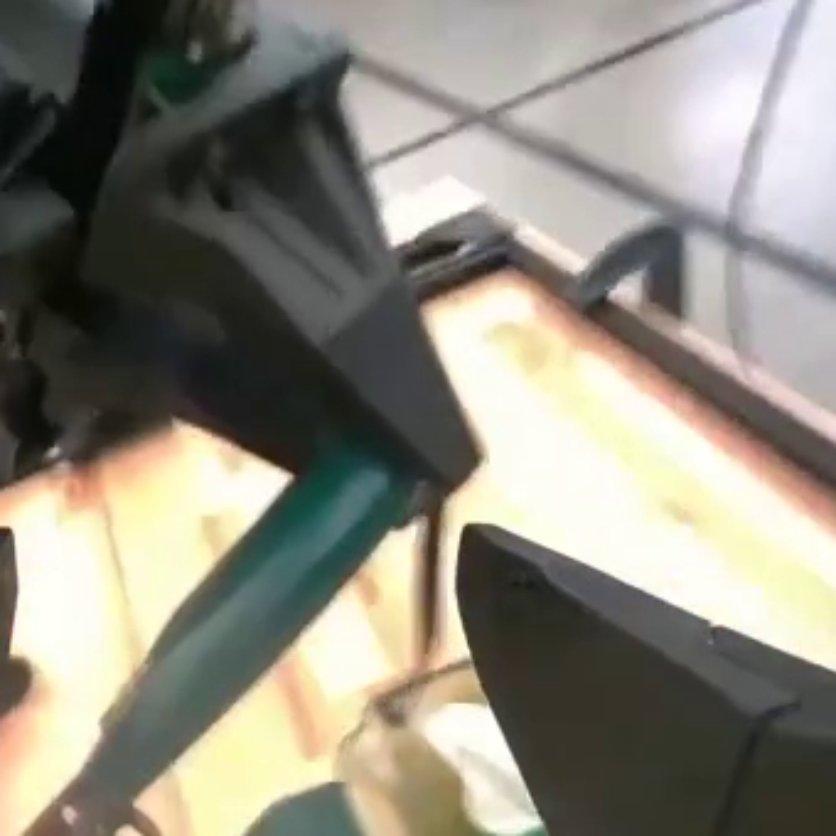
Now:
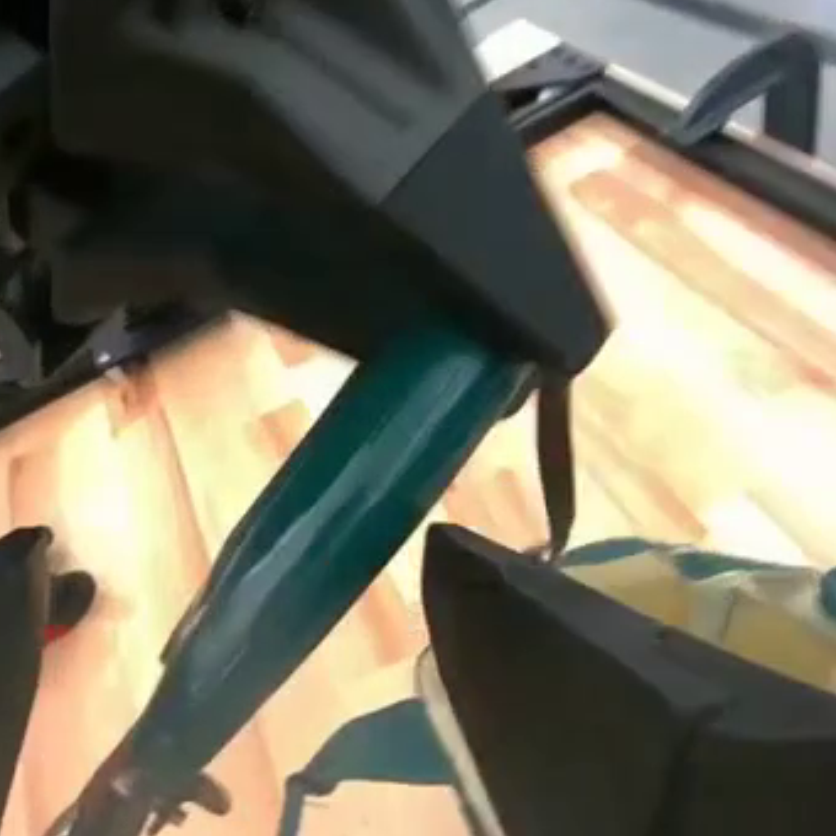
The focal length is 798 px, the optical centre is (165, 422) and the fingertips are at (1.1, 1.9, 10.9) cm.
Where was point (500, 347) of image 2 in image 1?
[401, 468]
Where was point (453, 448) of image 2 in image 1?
[361, 543]
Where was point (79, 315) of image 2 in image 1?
[62, 417]
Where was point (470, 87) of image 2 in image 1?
[386, 276]
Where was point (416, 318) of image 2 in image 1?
[338, 441]
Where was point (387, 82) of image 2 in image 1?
[328, 264]
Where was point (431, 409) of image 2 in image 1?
[347, 512]
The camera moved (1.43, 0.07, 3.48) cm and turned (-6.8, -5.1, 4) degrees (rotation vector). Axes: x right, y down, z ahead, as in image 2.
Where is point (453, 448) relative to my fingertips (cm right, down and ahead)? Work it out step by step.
In image 1: (361, 543)
Lens distortion: too large to triangulate
Depth by eye ≈ 11.0 cm
Right of the camera = (x - centre x) * depth / focal length = (453 - 165) * 11.0 / 798 = 4.0 cm
Down from the camera = (y - centre y) * depth / focal length = (448 - 422) * 11.0 / 798 = 0.4 cm
Offset = (right, down, depth) - fingertips = (4.0, 0.4, 11.0) - (1.1, 1.9, 10.9) = (2.9, -1.5, 0.1) cm
Between the fingers? maybe
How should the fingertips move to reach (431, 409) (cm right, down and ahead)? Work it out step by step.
In image 1: (347, 512)
Lens distortion: small
Without the rotation = (347, 512) rotated by (6.8, 5.1, -4) degrees = (425, 402)
Shift in y = 402 - 409 = -7 px, too small to triangulate
Depth by eye ≈ 10.9 cm
Right of the camera = (x - centre x) * depth / focal length = (431 - 165) * 10.9 / 798 = 3.6 cm
Down from the camera = (y - centre y) * depth / focal length = (409 - 422) * 10.9 / 798 = -0.2 cm
Offset = (right, down, depth) - fingertips = (3.6, -0.2, 10.9) - (1.1, 1.9, 10.9) = (2.5, -2.1, 0.0) cm
Between the fingers? no
